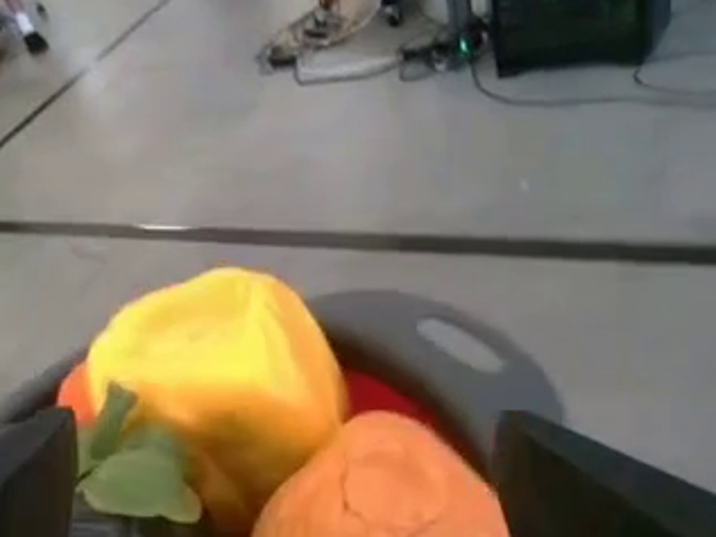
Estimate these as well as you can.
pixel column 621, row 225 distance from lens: 1.88 m
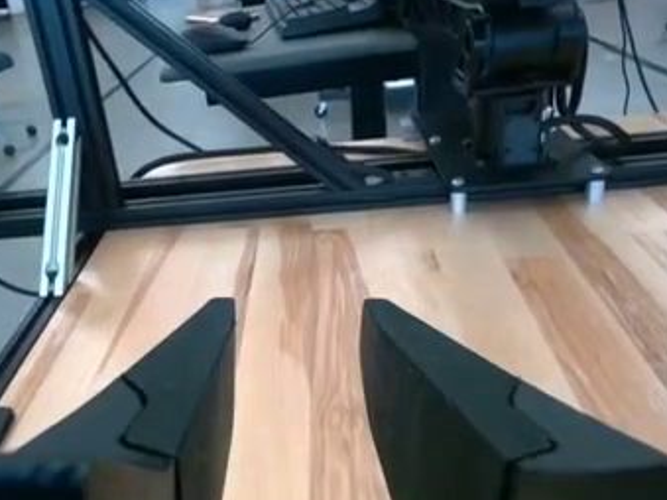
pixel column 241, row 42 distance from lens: 0.90 m
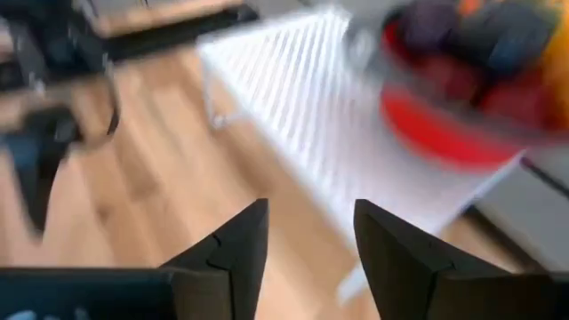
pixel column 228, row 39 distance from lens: 0.36 m
